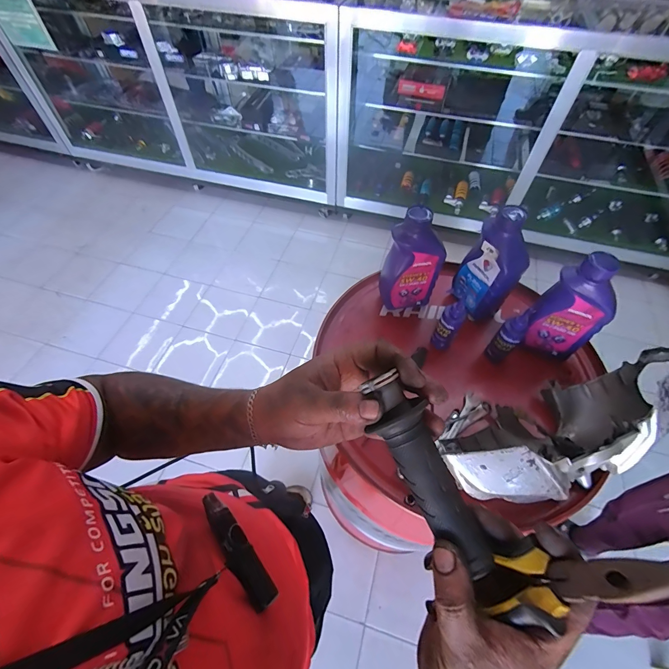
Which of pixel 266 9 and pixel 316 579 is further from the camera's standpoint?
pixel 266 9

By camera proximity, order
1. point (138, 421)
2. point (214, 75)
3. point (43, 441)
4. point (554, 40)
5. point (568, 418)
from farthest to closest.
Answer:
point (214, 75) > point (554, 40) > point (568, 418) > point (138, 421) > point (43, 441)

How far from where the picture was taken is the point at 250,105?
2.119 metres

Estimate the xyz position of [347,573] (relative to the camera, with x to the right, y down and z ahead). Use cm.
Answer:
(4.9, 87.6, 125.2)

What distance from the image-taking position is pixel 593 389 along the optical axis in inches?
23.89

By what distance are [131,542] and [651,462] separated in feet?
6.634

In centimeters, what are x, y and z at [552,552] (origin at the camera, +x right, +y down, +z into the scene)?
(13.6, 13.7, 21.5)

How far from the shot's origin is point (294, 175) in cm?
222.5

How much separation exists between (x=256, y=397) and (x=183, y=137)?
2.447m

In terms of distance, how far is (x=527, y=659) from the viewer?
202 mm

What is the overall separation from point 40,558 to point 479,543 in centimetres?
26.1

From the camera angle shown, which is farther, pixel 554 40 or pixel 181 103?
pixel 181 103

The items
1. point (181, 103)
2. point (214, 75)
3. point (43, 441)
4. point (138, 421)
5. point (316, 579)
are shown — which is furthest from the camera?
point (181, 103)

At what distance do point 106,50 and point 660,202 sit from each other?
3.226 m

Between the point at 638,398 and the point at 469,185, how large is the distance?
195.1 cm

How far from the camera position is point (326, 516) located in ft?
4.453

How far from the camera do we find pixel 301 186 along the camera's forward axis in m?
2.213

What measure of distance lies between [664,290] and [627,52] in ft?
4.087

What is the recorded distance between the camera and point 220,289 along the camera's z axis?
2056 millimetres

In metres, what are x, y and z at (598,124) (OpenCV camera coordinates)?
(1.341, -1.068, 1.737)

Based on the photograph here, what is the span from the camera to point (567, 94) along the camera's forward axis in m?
1.432

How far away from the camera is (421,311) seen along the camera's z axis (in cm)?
77.8

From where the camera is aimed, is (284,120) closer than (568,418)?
No
